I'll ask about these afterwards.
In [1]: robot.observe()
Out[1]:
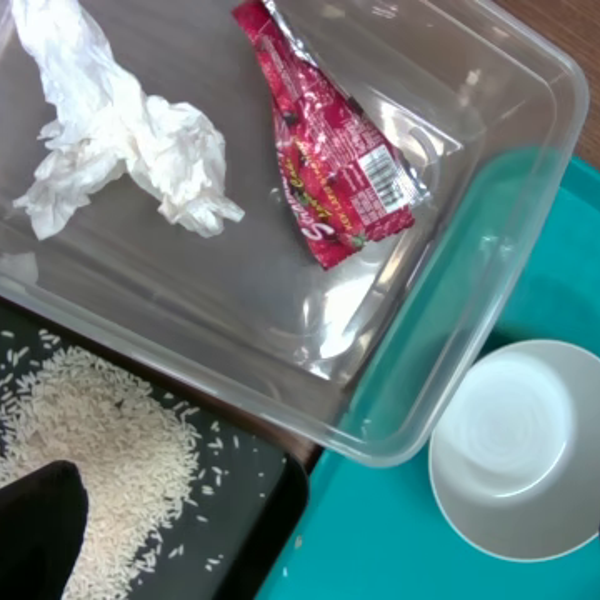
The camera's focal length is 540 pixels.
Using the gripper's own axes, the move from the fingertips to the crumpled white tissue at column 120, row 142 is 100 mm to the left, 30 mm up and 178 mm forward.
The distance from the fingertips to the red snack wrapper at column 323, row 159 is 214 mm.
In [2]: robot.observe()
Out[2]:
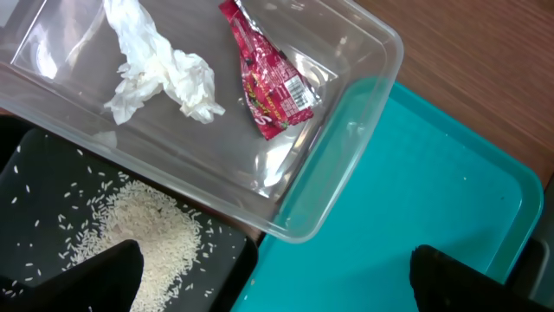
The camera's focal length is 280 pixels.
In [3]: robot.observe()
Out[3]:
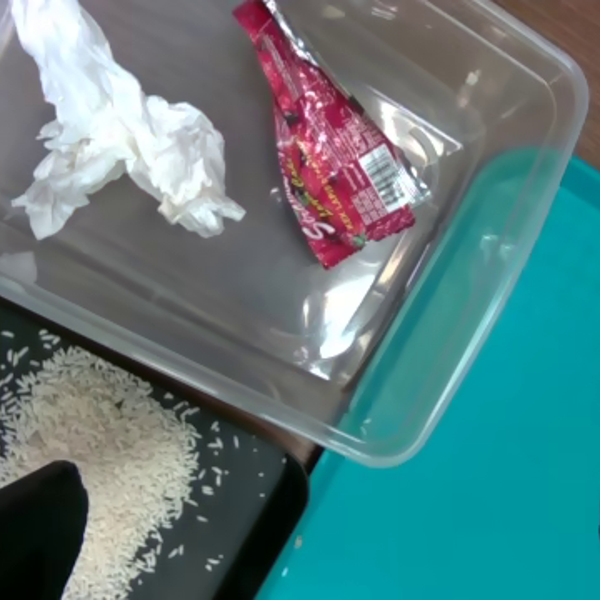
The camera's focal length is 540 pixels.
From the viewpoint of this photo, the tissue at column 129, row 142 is 245 mm away.
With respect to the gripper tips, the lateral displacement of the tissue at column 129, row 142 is 99 mm to the left.
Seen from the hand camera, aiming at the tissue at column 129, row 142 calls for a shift up.
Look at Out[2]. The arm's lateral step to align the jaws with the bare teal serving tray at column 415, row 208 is 172 mm to the right.
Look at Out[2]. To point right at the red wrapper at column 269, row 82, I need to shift 8 mm to the left and 15 mm up.
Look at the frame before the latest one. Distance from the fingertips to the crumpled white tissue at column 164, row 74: 209 mm.
